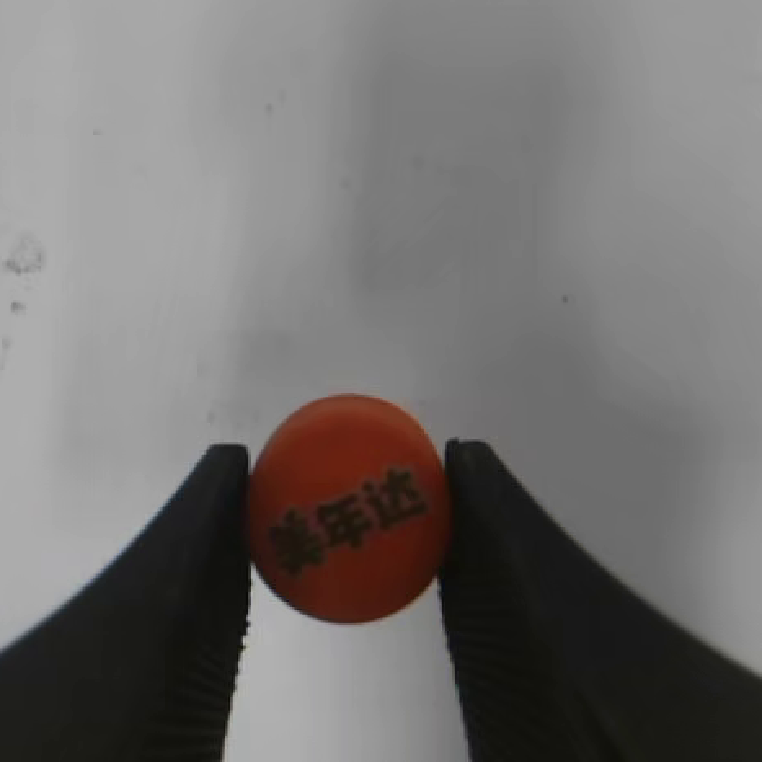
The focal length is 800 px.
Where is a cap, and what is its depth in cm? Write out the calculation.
Position in the image: (346, 532)
Edges: (349, 395), (349, 624)
Apparent size = 624 − 395 = 229 px
Actual size ≈ 3.1 cm
Distance from the camera = focal length × actual size ÷ apparent size = 800 × 3.1 ÷ 229 = 10.8 cm
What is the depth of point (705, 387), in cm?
16.2
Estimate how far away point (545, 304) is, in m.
0.16
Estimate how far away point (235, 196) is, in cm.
16.0
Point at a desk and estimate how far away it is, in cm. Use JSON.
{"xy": [79, 173], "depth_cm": 16.0}
